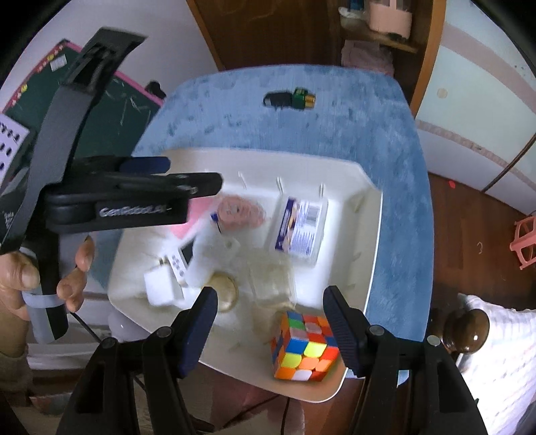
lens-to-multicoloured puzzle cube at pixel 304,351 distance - 0.164 m
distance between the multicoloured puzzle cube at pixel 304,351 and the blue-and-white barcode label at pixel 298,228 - 0.136 m
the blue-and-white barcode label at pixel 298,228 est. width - 0.044 m
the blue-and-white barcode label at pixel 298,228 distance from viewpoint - 0.242 m
